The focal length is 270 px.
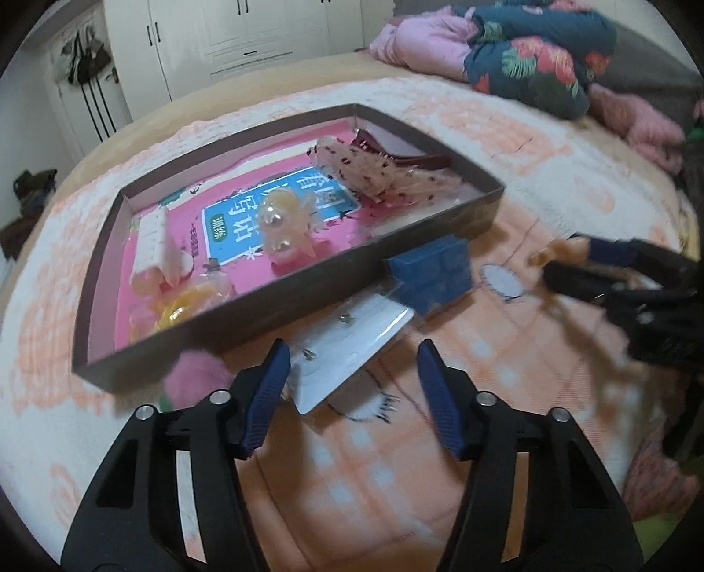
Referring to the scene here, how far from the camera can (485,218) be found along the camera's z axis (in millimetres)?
169

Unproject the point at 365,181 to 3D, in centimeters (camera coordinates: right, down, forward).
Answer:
(0.9, -6.4, 16.7)

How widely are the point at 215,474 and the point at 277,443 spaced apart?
0.206 feet

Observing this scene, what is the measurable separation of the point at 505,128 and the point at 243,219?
39.8cm

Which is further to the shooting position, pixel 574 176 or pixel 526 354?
pixel 574 176

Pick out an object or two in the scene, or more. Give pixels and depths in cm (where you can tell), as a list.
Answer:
- brown tray (307, 281): 12.5 cm
- clear earring packet (352, 347)
- clip (556, 251): 11.8 cm
- spotted bow (374, 169): 16.8 cm
- blue box (434, 273): 12.9 cm
- pink pom-pom (193, 378): 8.9 cm

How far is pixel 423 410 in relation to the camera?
0.355ft

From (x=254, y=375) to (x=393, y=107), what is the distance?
418 mm

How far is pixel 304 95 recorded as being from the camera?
46.3 centimetres

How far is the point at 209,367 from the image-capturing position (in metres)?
0.10

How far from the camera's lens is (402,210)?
0.18 meters

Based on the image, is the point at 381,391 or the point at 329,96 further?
the point at 329,96

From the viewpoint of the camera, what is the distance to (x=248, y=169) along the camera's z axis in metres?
0.26

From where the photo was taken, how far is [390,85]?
1.659 feet

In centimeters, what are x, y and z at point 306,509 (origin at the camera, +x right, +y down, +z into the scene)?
(-1.9, 9.6, 8.2)

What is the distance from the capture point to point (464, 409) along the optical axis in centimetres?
6.9

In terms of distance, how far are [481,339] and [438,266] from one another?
1.81 inches

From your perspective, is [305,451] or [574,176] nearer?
[305,451]
